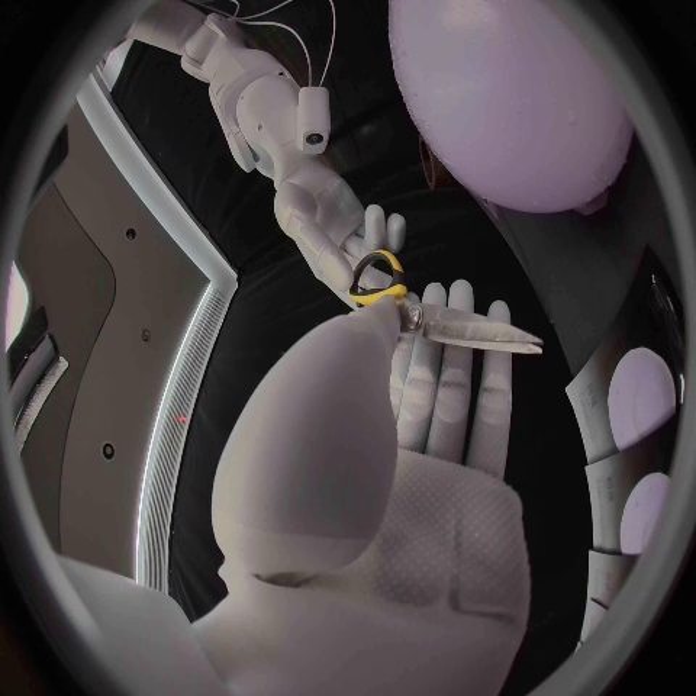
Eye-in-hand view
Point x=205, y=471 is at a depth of eight hundred fourteen millimetres.
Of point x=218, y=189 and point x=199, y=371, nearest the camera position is point x=218, y=189.
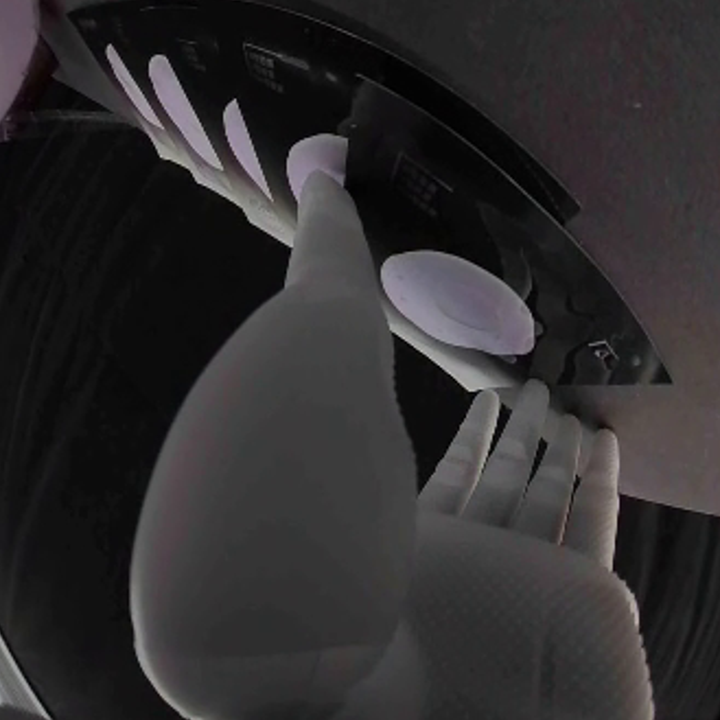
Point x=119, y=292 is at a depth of five hundred ninety millimetres.
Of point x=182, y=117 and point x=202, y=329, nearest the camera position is point x=182, y=117.
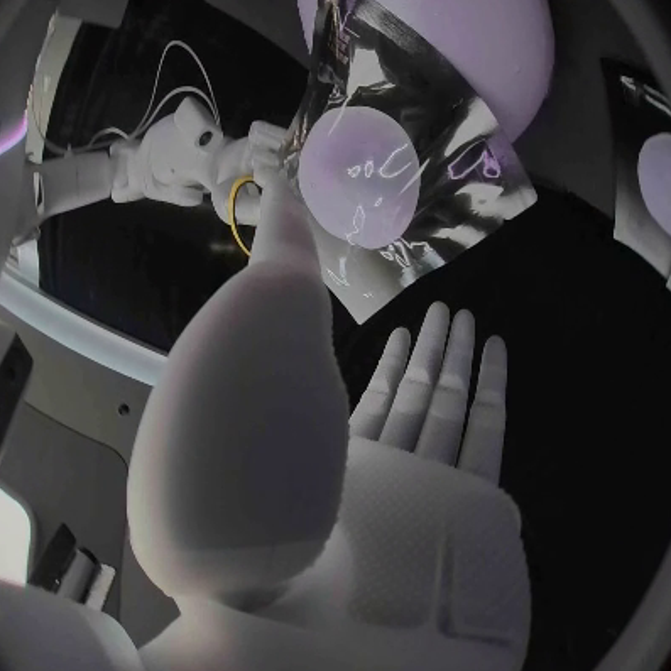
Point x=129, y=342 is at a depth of one thousand one hundred ninety-four millimetres.
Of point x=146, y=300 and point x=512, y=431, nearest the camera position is point x=512, y=431.
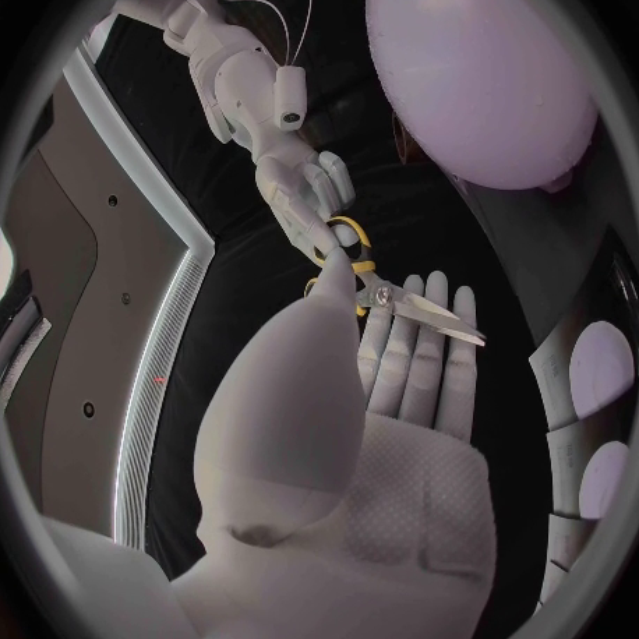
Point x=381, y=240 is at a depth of seven hundred forty-one millimetres.
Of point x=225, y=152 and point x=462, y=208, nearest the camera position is point x=462, y=208.
